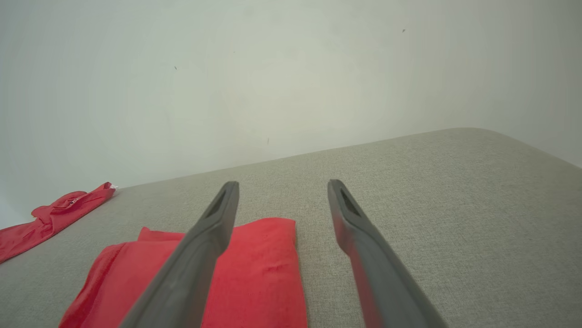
### From the camera, how far is pixel x=477, y=50?
a) 50.7 cm
b) 77.0 cm
c) 33.4 cm
d) 22.0 cm
a

### From the camera, how far is pixel x=86, y=21?
a) 102.9 cm
b) 55.2 cm
c) 29.6 cm
b

### From the camera, how far is pixel x=471, y=252?
a) 37.5 cm
b) 20.1 cm
c) 70.0 cm
b

### From the camera, how far is pixel x=375, y=280?
a) 1.6 cm
b) 4.1 cm
c) 6.4 cm
d) 2.6 cm
c

